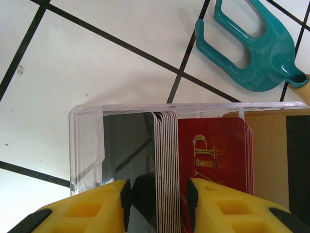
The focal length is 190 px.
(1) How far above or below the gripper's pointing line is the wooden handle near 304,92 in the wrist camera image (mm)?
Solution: up by 19 mm
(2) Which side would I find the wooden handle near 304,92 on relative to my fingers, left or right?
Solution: right
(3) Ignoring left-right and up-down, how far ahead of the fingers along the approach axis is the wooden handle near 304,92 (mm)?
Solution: 92 mm
